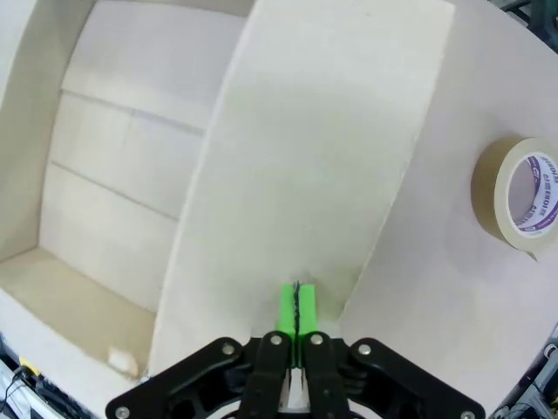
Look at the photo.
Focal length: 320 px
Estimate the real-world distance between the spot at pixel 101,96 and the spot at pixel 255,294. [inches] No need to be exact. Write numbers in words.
eleven inches
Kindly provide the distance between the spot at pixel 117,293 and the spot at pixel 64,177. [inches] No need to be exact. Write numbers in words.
six inches
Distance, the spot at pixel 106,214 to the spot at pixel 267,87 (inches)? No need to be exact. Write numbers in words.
ten inches
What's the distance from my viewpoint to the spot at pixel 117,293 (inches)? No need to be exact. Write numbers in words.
fourteen inches
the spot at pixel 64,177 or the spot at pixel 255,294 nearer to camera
the spot at pixel 255,294
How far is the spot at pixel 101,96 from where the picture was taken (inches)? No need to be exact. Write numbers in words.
twelve inches
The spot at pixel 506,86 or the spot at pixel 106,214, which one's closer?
the spot at pixel 506,86
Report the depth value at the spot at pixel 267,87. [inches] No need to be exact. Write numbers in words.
seven inches
